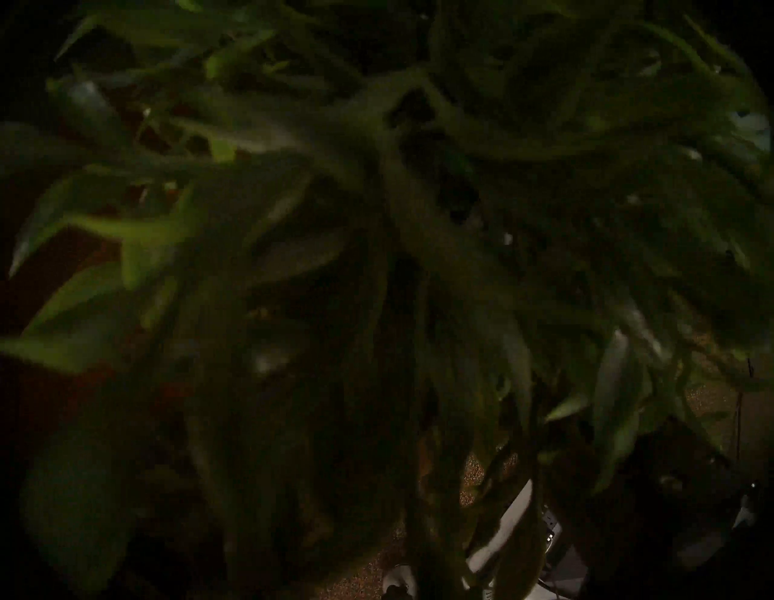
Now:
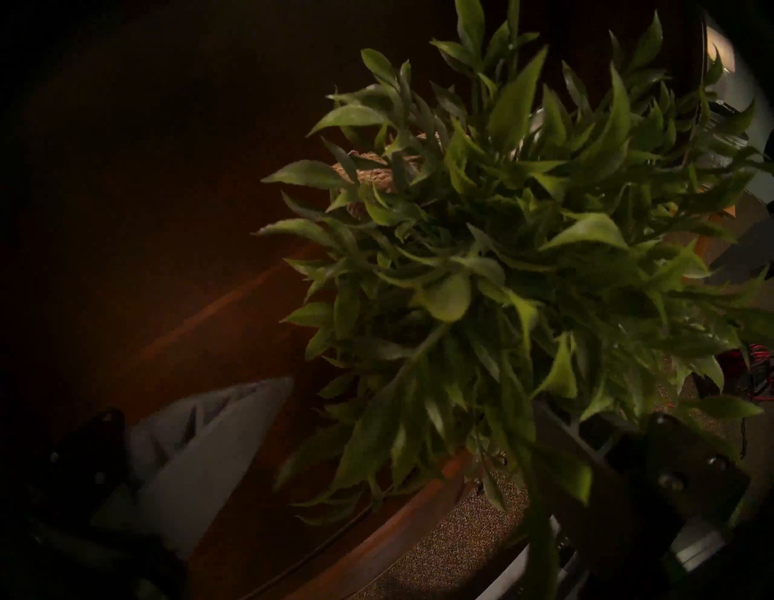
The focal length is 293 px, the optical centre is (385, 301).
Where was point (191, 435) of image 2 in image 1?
on the gripper
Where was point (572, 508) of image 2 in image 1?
on the gripper
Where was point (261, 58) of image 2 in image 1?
out of view
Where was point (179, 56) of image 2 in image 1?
out of view
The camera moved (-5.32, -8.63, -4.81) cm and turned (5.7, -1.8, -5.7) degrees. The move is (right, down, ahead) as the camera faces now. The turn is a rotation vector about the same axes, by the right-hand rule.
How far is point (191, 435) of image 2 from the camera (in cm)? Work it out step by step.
Match in image 1: it moves with the camera, so can't triangulate
Depth by eye ≈ 6.8 cm
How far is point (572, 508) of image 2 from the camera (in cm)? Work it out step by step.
Match in image 1: it moves with the camera, so can't triangulate
Depth by eye ≈ 6.2 cm
